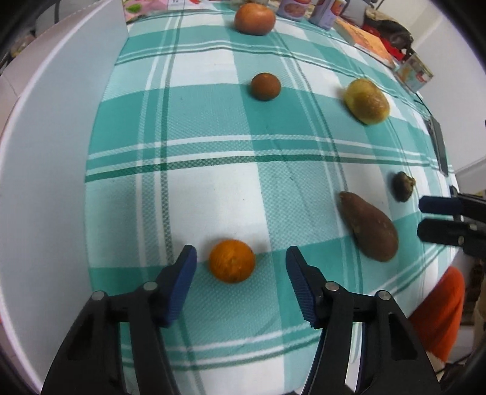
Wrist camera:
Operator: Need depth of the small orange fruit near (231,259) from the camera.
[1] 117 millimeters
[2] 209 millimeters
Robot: [1]
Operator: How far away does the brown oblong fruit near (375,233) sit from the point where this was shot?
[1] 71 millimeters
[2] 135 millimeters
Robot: [2]
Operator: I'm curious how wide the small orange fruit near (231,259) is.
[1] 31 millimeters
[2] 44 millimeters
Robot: [1]
